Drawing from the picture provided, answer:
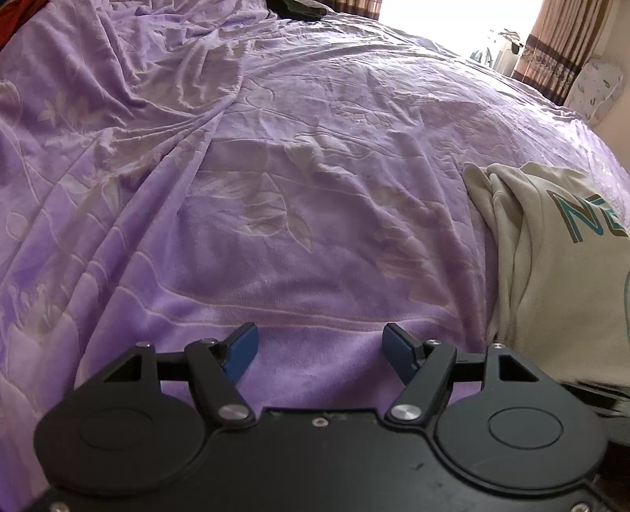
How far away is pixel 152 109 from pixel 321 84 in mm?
244

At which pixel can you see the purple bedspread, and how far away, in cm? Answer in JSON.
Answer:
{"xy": [276, 196], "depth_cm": 23.1}

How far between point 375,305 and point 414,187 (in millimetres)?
135

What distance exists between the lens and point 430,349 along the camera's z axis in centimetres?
9.5

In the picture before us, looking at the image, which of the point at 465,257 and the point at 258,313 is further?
the point at 465,257

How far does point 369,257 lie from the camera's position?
0.687 feet

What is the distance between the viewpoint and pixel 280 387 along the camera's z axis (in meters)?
0.140

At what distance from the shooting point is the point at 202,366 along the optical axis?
78 mm

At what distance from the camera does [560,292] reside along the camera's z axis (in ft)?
0.665

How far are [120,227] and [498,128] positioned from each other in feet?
1.860

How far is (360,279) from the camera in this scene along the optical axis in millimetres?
197

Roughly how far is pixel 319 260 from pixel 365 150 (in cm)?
15.1

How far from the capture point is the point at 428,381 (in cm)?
7.2

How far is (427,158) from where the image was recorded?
0.312 metres

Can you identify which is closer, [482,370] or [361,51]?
[482,370]

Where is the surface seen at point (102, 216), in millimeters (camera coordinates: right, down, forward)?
(-162, -28, 174)

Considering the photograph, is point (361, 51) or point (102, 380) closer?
point (102, 380)

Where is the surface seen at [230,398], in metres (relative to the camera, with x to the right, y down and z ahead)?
(-0.022, 0.035, 0.064)
